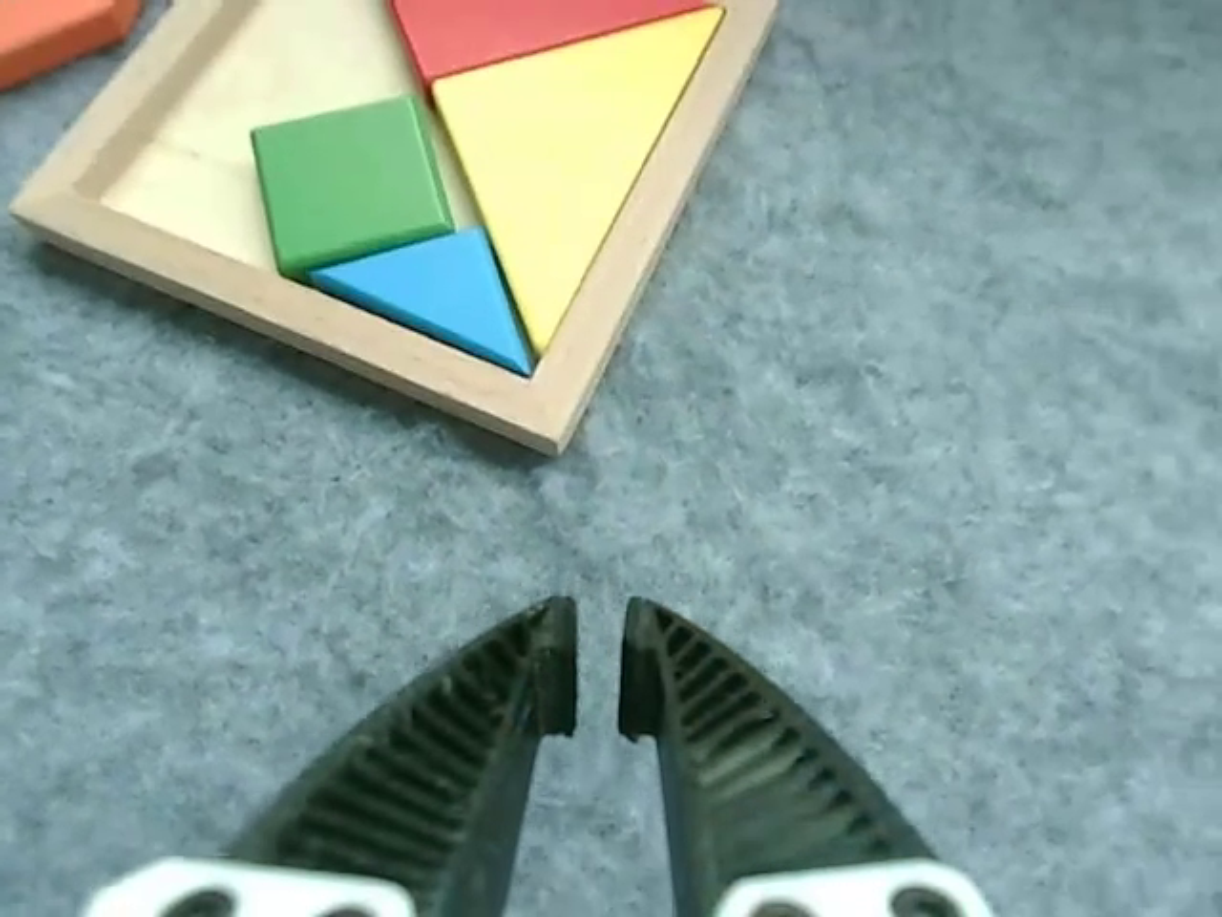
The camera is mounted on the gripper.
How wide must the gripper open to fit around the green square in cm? Roughly 3.5 cm.
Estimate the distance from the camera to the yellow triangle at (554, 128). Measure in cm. Roughly 17.9 cm.
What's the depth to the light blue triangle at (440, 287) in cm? Roughly 16.5 cm.
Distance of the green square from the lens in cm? Roughly 17.1 cm.
